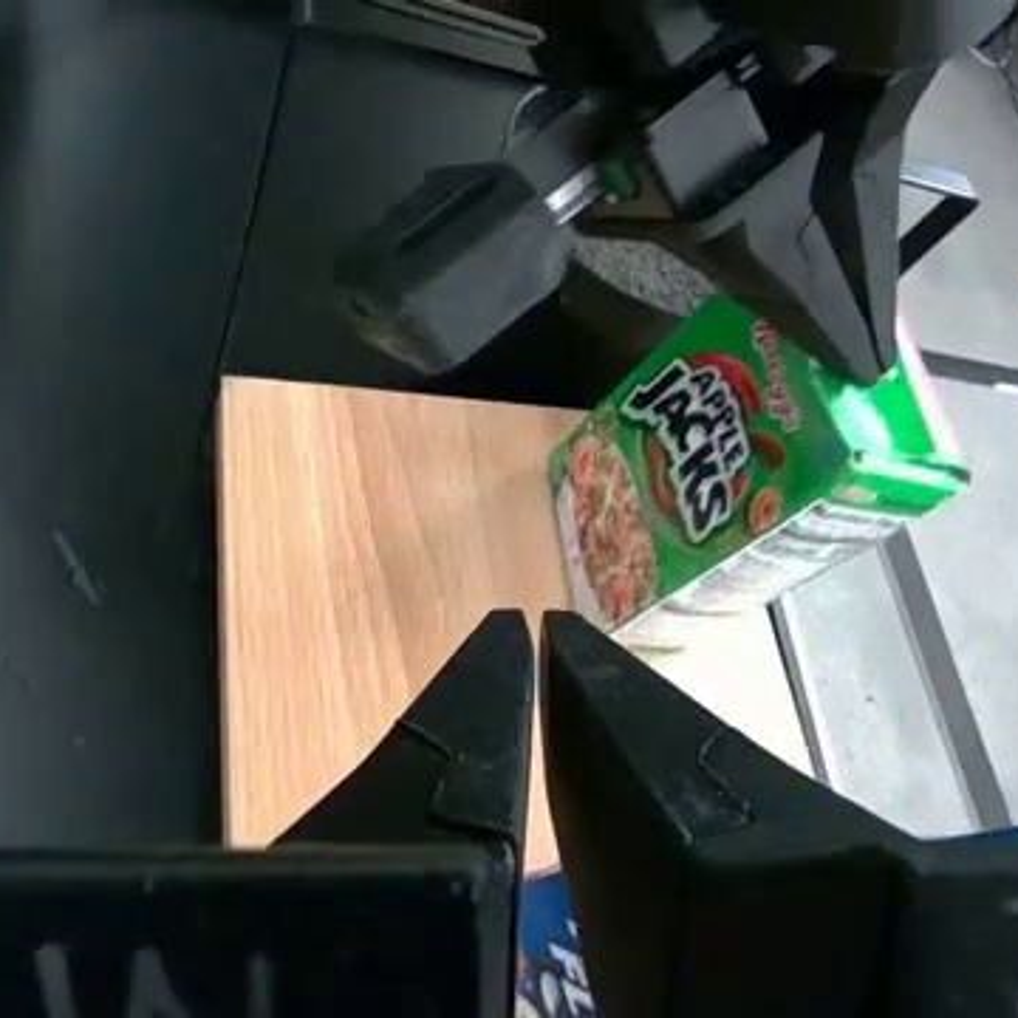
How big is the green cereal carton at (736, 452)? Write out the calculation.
Real size: about 12.7 cm
Edges: (563, 550), (916, 352)
Apparent size = sqrt((916 - 563)^2 + (550 - 352)^2) = 405 px
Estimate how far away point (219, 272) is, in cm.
38.4
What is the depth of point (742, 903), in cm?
4.9
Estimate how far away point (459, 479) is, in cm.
32.4
